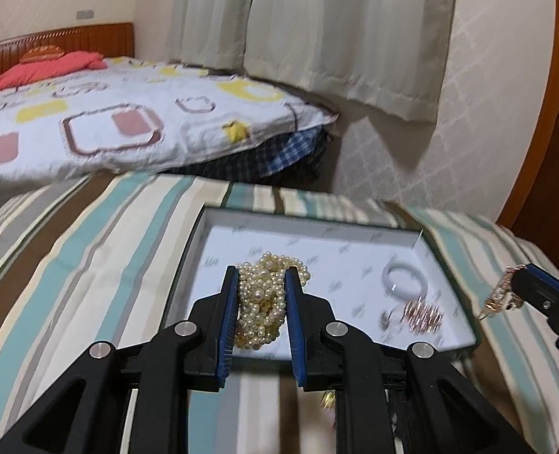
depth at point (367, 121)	37.2 inches
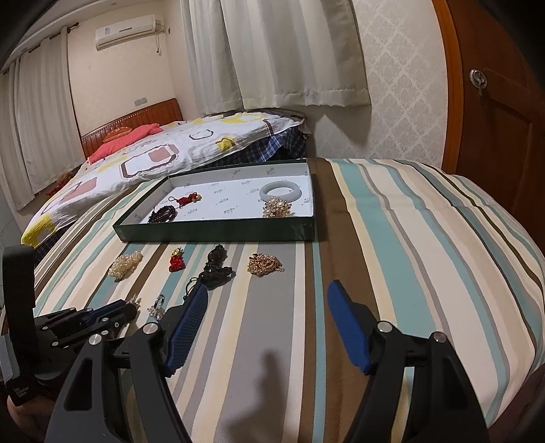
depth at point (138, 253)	10.4 inches
